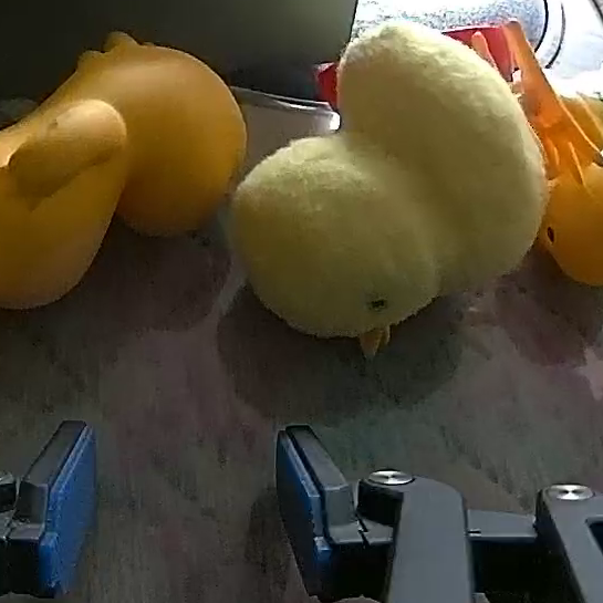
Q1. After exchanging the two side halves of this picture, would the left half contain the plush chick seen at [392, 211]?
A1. yes

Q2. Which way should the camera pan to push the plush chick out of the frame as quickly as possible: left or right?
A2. left

